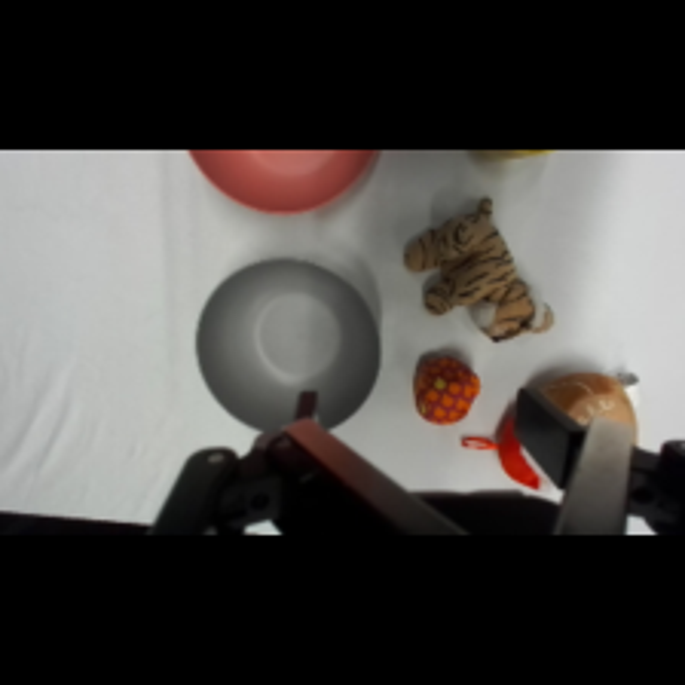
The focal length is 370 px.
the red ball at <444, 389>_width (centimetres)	6.2
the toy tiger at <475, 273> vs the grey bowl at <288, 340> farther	grey bowl
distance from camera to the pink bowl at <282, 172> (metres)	0.364
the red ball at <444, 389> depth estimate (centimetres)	35.9
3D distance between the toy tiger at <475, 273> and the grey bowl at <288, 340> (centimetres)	20.5
